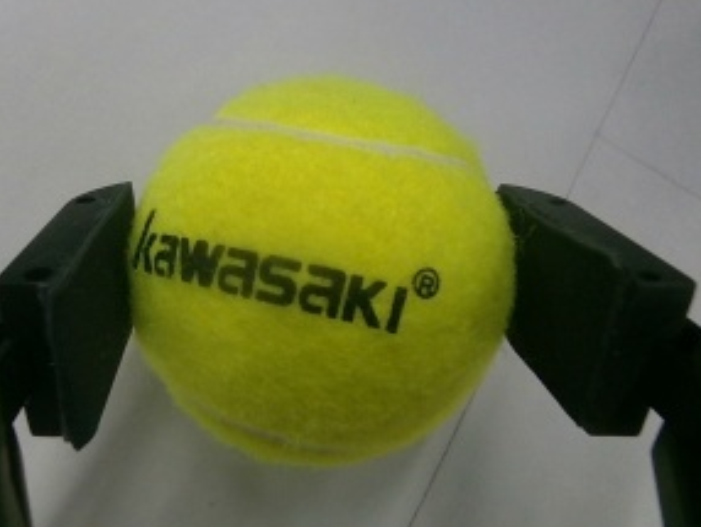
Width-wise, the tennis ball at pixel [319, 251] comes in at 6.3 centimeters.
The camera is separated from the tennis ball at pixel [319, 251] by 7.8 centimeters.
